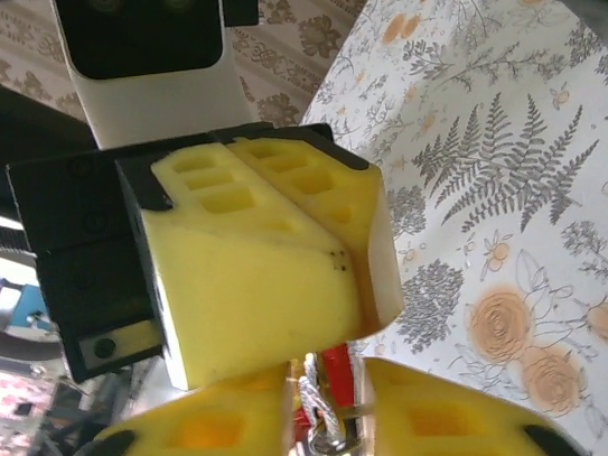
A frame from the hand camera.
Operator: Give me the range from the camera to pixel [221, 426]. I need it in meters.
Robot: I'd say 0.074 m.
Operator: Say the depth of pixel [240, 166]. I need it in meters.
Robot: Somewhere near 0.097 m.
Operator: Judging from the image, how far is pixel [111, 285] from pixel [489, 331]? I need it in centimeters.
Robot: They're about 20.0 cm apart.
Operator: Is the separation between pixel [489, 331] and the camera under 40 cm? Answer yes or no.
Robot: Yes.
